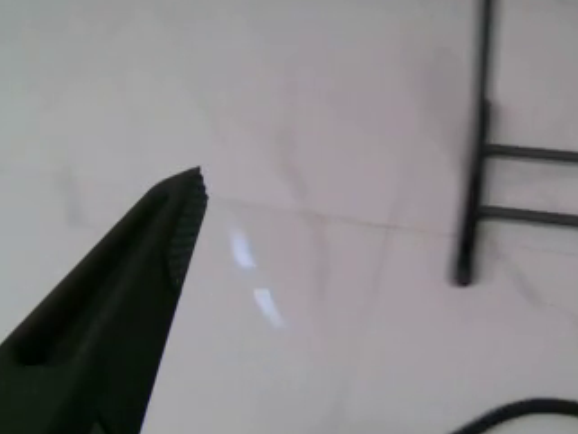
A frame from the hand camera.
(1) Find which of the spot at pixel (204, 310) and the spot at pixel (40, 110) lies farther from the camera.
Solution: the spot at pixel (40, 110)
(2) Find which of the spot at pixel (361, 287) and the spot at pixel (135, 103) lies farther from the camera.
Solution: the spot at pixel (135, 103)
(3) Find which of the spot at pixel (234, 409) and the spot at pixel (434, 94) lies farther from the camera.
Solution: the spot at pixel (434, 94)
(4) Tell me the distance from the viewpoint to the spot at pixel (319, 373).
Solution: 0.852 metres
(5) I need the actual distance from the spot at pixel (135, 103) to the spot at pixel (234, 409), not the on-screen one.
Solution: 0.730 metres
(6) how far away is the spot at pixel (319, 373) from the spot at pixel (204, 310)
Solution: 0.218 metres
